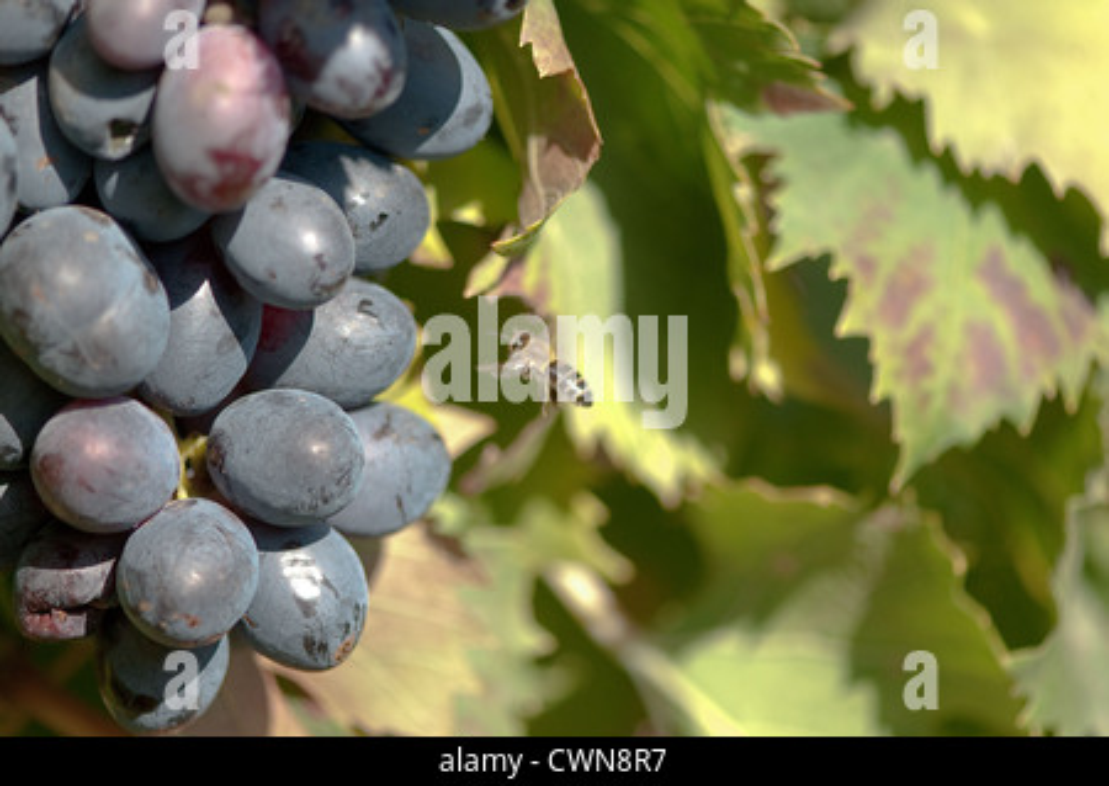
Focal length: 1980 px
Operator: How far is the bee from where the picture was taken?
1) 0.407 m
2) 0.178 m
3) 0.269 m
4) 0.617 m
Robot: 3
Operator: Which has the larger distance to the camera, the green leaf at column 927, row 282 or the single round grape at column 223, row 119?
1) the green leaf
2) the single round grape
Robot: 1
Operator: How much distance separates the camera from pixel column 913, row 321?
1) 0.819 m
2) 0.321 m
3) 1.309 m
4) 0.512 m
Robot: 2
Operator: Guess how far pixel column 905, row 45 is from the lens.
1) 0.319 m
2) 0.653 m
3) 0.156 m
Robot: 1
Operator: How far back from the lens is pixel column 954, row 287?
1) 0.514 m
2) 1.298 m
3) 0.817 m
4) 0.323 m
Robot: 4
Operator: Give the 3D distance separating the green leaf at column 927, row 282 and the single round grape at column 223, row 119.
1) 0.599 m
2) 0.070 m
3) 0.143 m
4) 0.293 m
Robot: 3
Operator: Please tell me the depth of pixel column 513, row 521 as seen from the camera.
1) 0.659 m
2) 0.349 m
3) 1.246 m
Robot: 2
